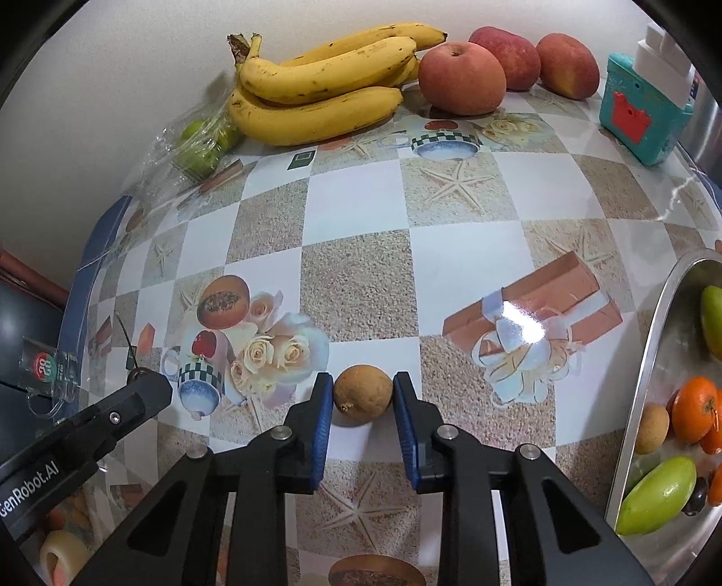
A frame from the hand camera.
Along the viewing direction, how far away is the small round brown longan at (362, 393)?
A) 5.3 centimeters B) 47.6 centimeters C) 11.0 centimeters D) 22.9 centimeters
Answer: C
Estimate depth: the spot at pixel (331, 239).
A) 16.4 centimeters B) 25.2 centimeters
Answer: A
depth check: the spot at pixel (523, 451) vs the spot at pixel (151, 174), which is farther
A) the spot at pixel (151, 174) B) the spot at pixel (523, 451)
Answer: A
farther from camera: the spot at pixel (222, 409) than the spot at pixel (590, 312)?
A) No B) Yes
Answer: B
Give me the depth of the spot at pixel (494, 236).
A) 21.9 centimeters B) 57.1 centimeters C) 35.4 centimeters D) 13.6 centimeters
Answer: D
